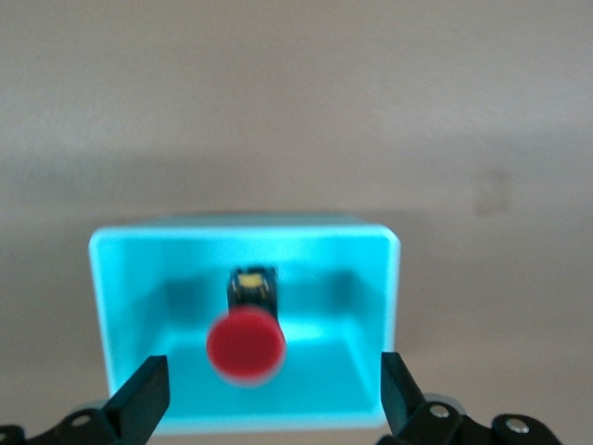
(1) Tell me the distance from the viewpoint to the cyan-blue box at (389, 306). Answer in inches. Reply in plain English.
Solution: About 7.0 inches from the camera.
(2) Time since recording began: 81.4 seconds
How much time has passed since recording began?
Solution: 81.4 seconds have passed since recording began.
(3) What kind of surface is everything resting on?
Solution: A plain, greyish-beige surface
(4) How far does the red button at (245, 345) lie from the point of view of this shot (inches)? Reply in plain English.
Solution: Depth: 6.5 inches.
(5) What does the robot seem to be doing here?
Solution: It seems to be putting an object into a container or taking it out.
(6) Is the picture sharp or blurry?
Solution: Somewhat blurry
